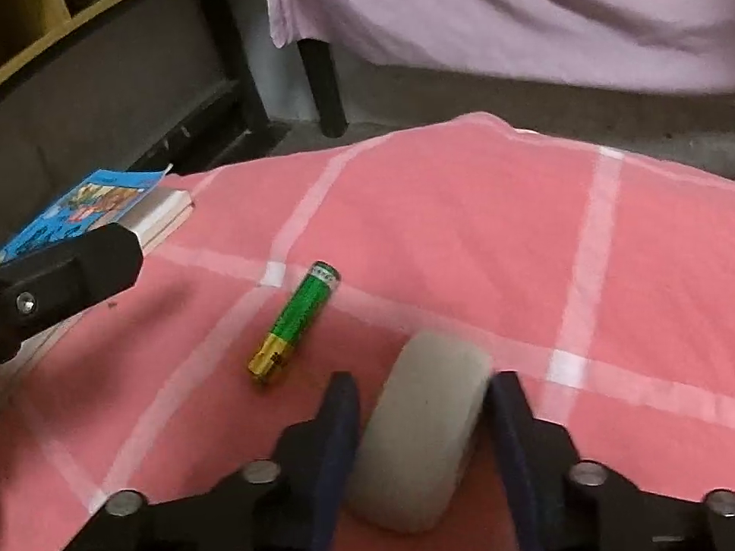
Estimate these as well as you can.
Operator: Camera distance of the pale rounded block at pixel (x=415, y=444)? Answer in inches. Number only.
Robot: 4.0
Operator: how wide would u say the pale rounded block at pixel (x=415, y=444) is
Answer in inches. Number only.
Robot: 1.0
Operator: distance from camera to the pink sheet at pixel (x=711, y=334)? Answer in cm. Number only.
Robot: 11.8
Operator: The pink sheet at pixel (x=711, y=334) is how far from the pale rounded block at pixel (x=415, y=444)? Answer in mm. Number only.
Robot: 92
